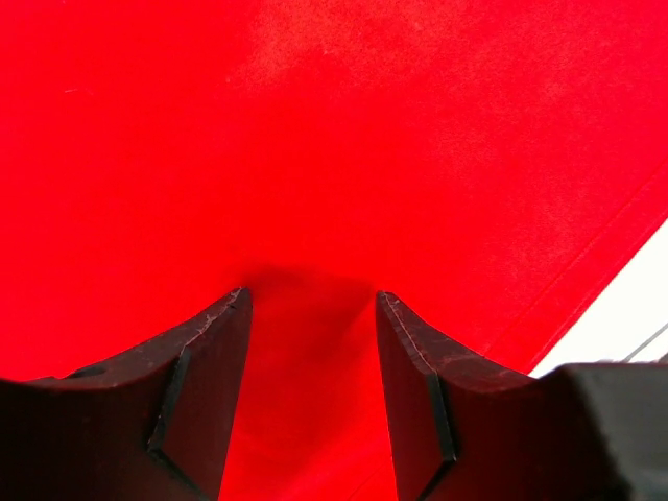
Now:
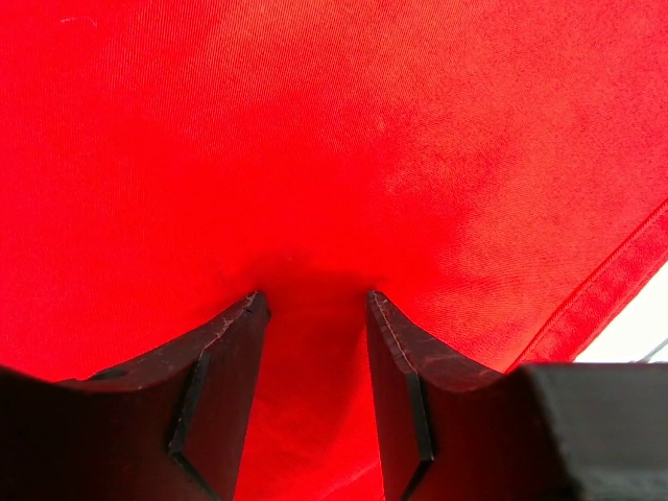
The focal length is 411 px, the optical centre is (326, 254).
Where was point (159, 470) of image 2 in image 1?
on the gripper
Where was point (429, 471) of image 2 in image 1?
on the gripper
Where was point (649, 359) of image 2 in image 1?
hidden
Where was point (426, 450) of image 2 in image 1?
on the gripper
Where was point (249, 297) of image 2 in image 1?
on the gripper
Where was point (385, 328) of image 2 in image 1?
on the gripper
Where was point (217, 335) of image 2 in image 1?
on the gripper
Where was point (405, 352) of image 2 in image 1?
on the gripper
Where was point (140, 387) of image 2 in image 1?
on the gripper
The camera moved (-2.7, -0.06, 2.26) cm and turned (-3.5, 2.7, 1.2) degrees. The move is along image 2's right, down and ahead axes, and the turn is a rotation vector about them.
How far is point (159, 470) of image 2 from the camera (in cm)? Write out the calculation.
Same point in image 1: it moves with the camera, so can't triangulate
Depth by eye ≈ 6.8 cm
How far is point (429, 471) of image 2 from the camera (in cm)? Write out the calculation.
Same point in image 1: it moves with the camera, so can't triangulate
Depth by eye ≈ 6.6 cm
